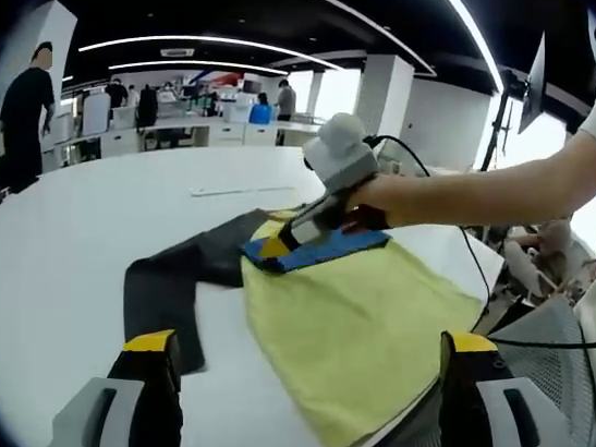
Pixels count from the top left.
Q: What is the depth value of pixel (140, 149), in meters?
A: 1.81 metres.
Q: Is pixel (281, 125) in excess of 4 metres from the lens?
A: No.
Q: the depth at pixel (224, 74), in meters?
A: 5.70 metres.
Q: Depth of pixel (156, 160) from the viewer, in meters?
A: 0.76 metres.
